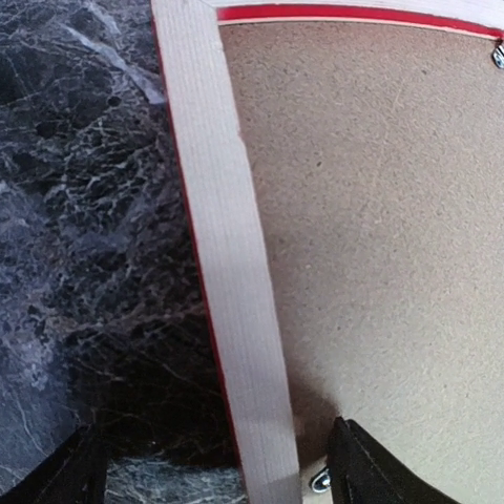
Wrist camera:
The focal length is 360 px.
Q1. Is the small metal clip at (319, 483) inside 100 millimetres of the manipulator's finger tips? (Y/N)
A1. Y

